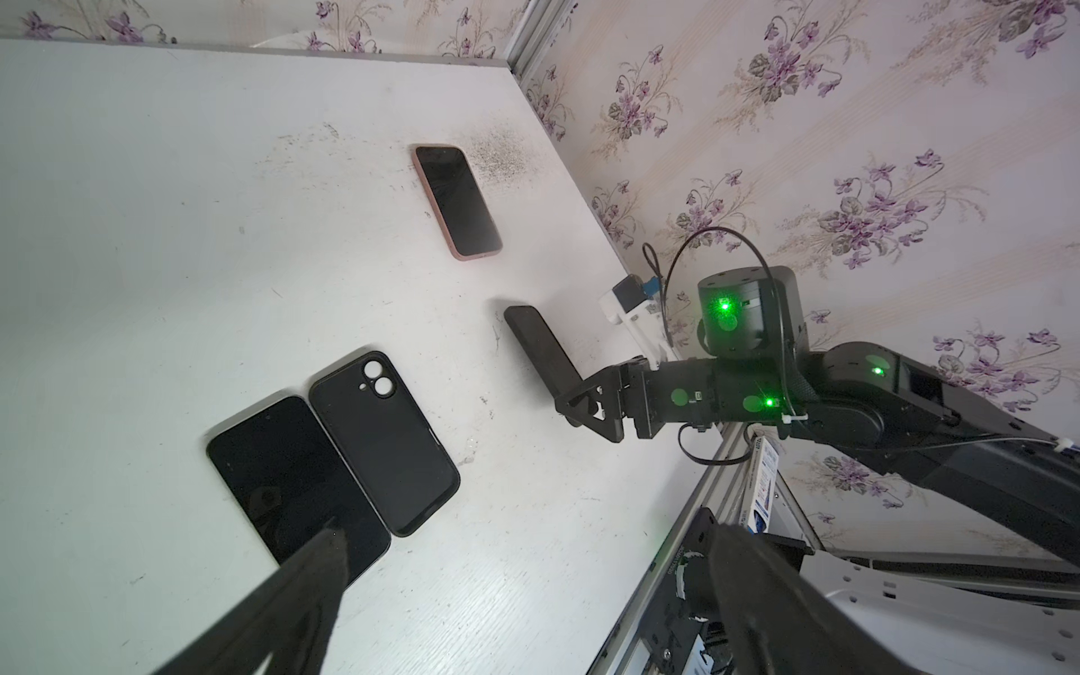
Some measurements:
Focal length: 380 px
Which way, left or right, should the black rectangle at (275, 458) be dragged across the image to reach the phone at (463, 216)? Answer: right
The phone doesn't move, so does the black rectangle have to travel farther from the camera or closer to the camera to get to it? Answer: farther
The phone stays where it is. Does the black rectangle need to move up or down in the image to get there? Answer: up
